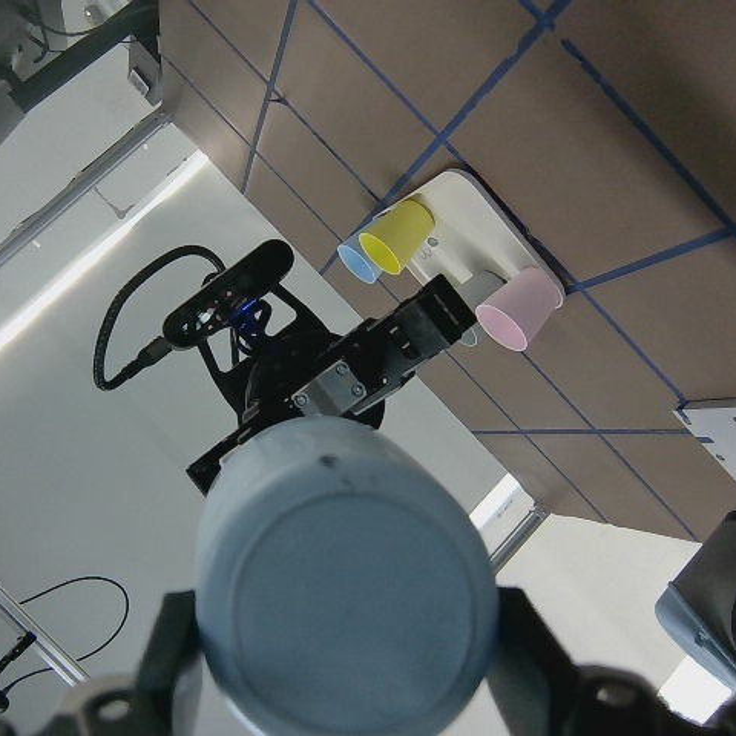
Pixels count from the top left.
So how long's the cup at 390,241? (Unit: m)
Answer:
~0.102 metres
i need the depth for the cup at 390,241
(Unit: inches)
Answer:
~38.0 inches
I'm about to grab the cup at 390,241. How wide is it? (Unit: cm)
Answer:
~6.7 centimetres
